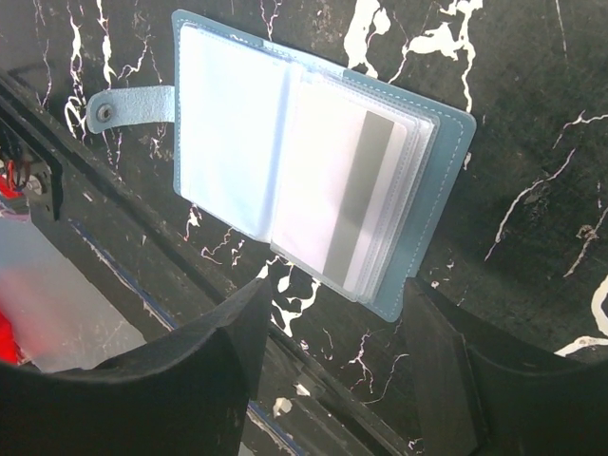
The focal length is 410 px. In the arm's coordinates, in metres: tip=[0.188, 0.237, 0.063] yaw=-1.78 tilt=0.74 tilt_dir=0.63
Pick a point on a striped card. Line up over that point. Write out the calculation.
Striped card: pixel (347, 199)
Going straight down, the gripper lands at: (389, 244)
Error right in the picture ≈ -0.021 m
Error up in the picture ≈ 0.017 m
Picture right, in the arm's axes = (cos(yaw), sin(yaw)) = (cos(-1.78), sin(-1.78)) = (-0.208, -0.978)
Picture up, in the arm's axes = (-sin(yaw), cos(yaw)) = (0.978, -0.208)
Move = error right · picture right + error up · picture up = -0.021 · (-0.208, -0.978) + 0.017 · (0.978, -0.208) = (0.021, 0.017) m
Goal = tip + move = (0.188, 0.237) + (0.021, 0.017) = (0.209, 0.254) m
Distance to move = √(0.021² + 0.017²) = 0.027 m
Lined up already (within 0.02 m)? 0.027 ≥ 0.02, so no
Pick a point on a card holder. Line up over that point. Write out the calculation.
Card holder: pixel (319, 190)
Going straight down, the gripper lands at: (389, 244)
Error right in the picture ≈ -0.036 m
Error up in the picture ≈ 0.019 m
Picture right, in the arm's axes = (cos(yaw), sin(yaw)) = (cos(-1.78), sin(-1.78)) = (-0.208, -0.978)
Picture up, in the arm's axes = (-sin(yaw), cos(yaw)) = (0.978, -0.208)
Move = error right · picture right + error up · picture up = -0.036 · (-0.208, -0.978) + 0.019 · (0.978, -0.208) = (0.026, 0.031) m
Goal = tip + move = (0.188, 0.237) + (0.026, 0.031) = (0.214, 0.268) m
Distance to move = √(0.026² + 0.031²) = 0.040 m
Lined up already (within 0.02 m)? 0.040 ≥ 0.02, so no
